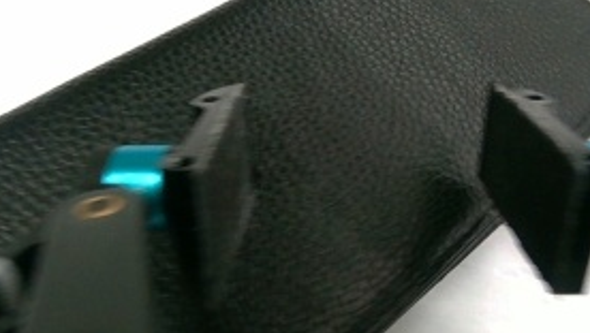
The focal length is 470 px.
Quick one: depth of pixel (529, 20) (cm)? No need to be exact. 12 cm
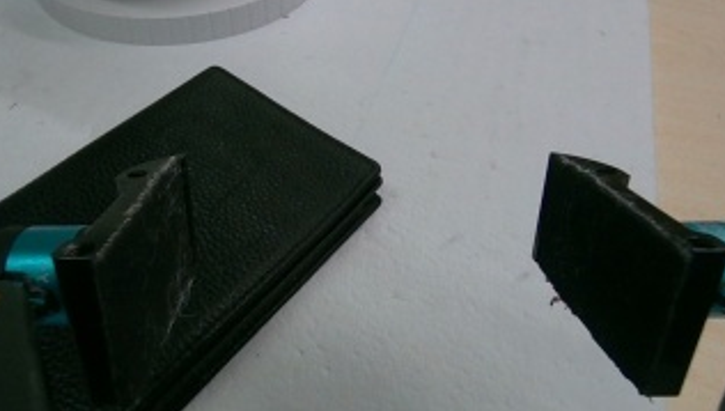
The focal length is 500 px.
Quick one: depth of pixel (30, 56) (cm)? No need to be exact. 23 cm
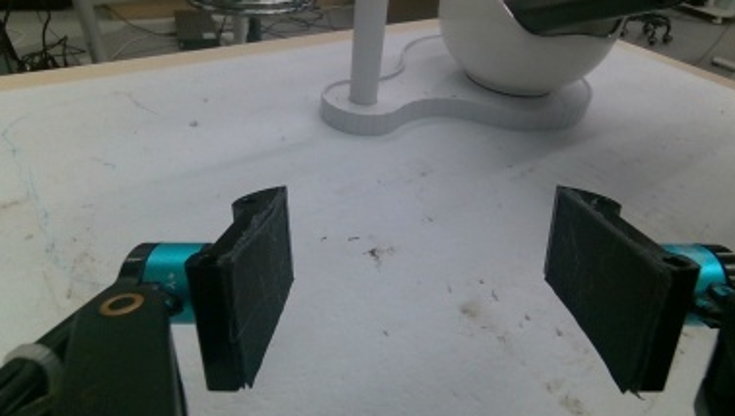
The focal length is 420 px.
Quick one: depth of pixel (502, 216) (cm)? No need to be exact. 23 cm
